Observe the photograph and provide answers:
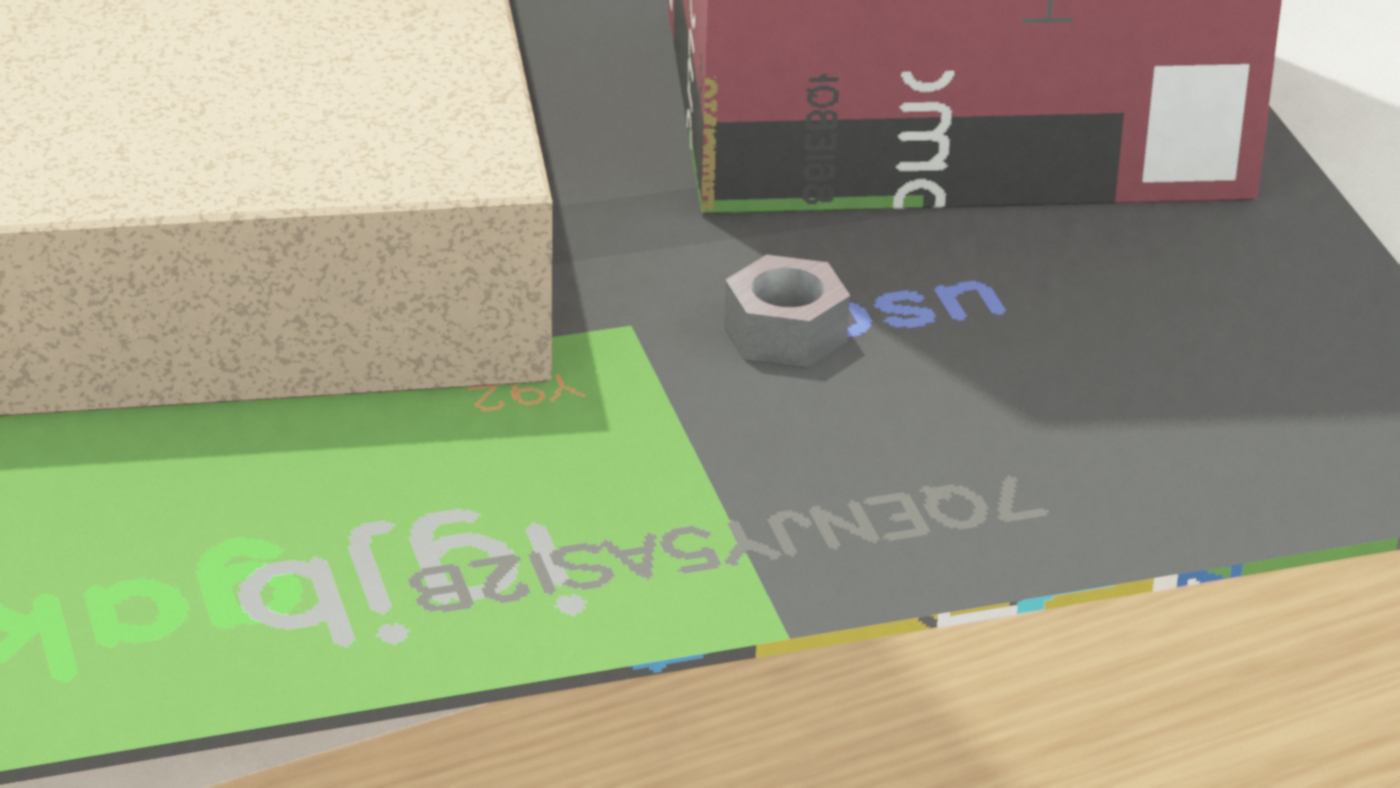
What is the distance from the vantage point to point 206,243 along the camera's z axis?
1.757 feet

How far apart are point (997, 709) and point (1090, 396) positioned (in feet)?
4.757

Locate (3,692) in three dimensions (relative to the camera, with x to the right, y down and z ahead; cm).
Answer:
(-9.0, 3.9, 49.7)

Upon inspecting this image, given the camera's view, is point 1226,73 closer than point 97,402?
No

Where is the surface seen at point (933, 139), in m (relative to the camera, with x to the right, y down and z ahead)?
(0.036, -0.039, 0.592)

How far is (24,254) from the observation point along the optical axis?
20.96 inches

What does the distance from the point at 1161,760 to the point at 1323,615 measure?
0.158m

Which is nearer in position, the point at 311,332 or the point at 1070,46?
the point at 311,332

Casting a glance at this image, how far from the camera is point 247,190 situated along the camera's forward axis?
539 mm

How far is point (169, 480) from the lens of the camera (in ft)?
1.759

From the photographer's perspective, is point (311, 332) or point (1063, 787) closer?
point (311, 332)

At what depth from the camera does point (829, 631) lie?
1.679 feet

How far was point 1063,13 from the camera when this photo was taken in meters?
0.581

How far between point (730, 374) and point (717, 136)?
0.046 m

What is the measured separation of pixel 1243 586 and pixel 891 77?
1.534 m

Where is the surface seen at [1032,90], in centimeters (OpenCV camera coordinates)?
(5.1, -4.6, 58.9)

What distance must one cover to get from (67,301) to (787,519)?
105 mm

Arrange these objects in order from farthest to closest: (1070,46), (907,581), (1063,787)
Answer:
(1063,787), (1070,46), (907,581)

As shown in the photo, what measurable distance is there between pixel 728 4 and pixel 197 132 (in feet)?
0.271

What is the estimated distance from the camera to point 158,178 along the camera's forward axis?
21.30 inches

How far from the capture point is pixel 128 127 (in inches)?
21.75

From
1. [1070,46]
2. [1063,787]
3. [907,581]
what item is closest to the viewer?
[907,581]

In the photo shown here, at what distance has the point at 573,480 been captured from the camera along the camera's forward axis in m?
0.539
